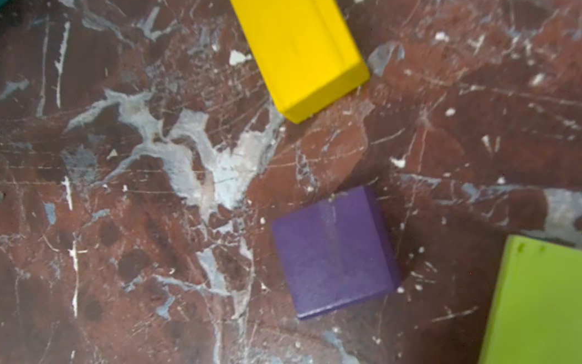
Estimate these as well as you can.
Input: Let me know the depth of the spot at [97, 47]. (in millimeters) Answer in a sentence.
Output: In camera coordinates, the spot at [97, 47] has a depth of 170 mm.
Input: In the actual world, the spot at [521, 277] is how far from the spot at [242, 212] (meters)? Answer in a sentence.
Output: Between the spot at [521, 277] and the spot at [242, 212], the distance is 0.09 m.
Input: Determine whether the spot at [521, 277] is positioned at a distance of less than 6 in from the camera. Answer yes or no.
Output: yes
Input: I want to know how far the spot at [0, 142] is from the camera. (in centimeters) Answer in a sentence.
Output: From where the picture was taken, the spot at [0, 142] is about 19 cm away.
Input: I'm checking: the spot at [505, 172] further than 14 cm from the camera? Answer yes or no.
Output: no
